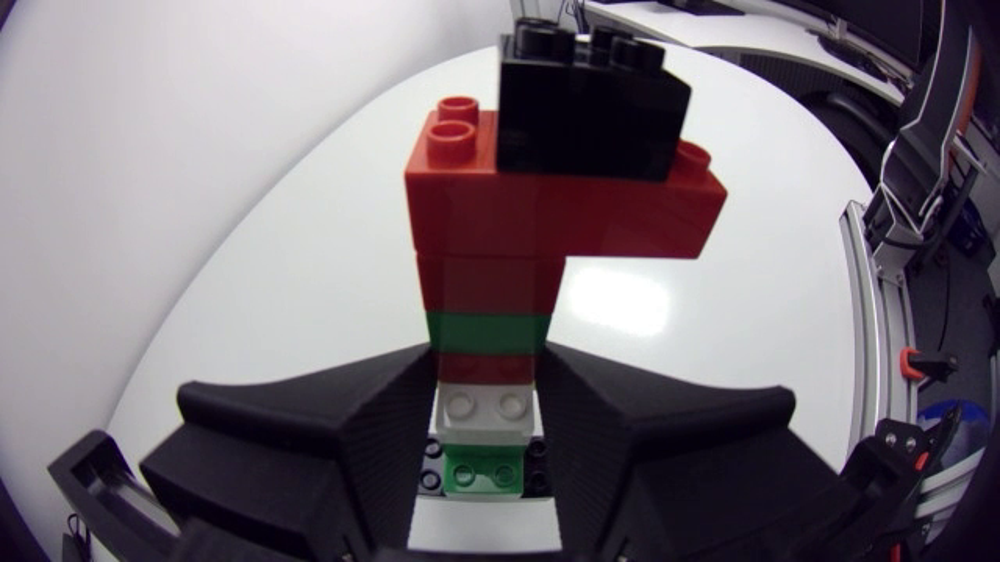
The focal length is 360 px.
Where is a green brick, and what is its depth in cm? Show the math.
Position in the image: (491, 334)
Edge pixels: (428, 332), (545, 335)
Size in the image = sqrt((545 - 428)^2 + (335 - 332)^2) = 117 px
Actual size ≈ 3.1 cm
Distance = focal length * actual size / size in the image = 360 * 3.1 / 117 = 9.5 cm
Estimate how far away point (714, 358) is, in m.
0.240
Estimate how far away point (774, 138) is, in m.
0.391
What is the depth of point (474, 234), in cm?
6.7
